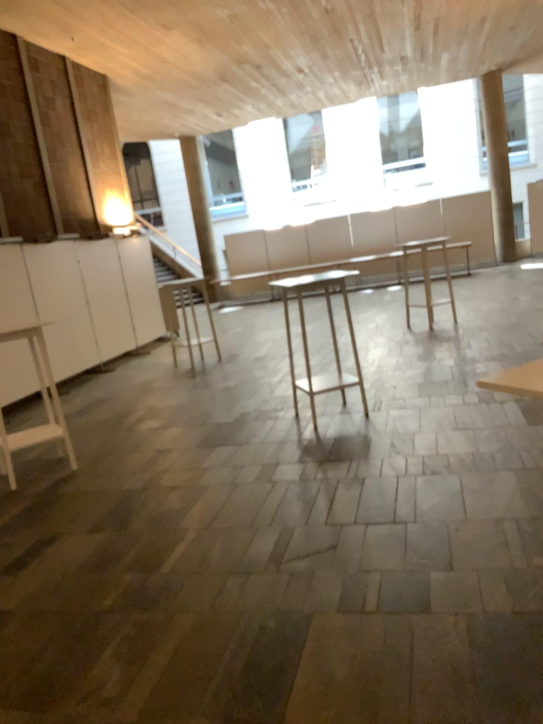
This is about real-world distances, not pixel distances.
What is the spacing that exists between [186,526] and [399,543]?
1.24m

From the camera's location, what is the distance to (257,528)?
132 inches

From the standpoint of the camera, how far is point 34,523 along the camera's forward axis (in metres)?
3.89

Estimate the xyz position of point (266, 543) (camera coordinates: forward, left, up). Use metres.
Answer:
(3.18, 0.02, -0.99)

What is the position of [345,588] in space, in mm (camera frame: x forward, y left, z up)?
(2656, -327, -1022)

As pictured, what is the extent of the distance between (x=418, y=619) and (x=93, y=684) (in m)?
1.27

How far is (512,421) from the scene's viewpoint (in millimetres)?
4395

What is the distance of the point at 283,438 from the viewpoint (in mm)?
4785

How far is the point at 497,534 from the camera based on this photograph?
115 inches

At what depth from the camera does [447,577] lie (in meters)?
2.63

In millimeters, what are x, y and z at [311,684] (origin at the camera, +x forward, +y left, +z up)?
(2119, -143, -1150)

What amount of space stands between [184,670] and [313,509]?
1.38 metres

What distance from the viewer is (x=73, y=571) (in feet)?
10.5

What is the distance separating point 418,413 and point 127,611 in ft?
9.32

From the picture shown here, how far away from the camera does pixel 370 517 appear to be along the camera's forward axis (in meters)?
3.30

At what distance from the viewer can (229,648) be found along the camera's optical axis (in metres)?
2.38
